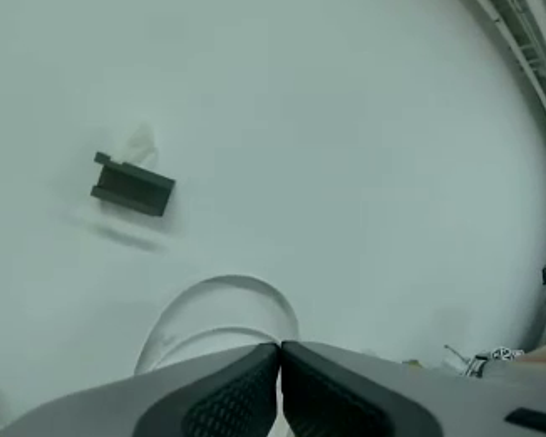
1. What's the 3D distance point x=310, y=91 to point x=459, y=123, in inches?
29.8 inches
2. I need to know which is nearer the camera, point x=419, y=317 or point x=72, y=342.
point x=72, y=342
3. Q: distance between point x=72, y=342 and point x=355, y=4, in inches?
51.7 inches
4. What's the distance from my viewpoint to point x=459, y=123, in inches?
36.3 inches
5. Give me the depth of point x=355, y=4. (Unit: inches)
26.2 inches
6. Looking at this photo, is point x=381, y=173 farther from the camera than point x=310, y=91?
yep
